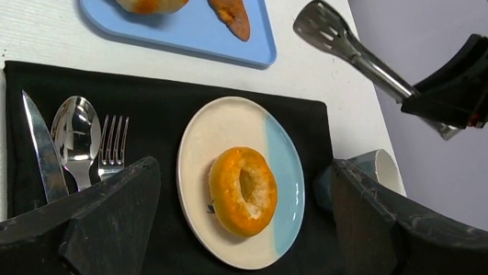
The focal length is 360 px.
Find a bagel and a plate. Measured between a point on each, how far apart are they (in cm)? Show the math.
Bagel: at (243, 187), depth ≈ 40.8 cm
Plate: at (231, 121), depth ≈ 45.6 cm
Offset across the image ≈ 7.6 cm
Depth offset = 45.6 − 40.8 = 4.8 cm
Distance = √(offset across the image² + depth offset²) = √(7.6² + 4.8²) = 9.0 cm
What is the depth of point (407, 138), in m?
0.870
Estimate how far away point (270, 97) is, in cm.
53.4
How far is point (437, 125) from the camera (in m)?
0.477
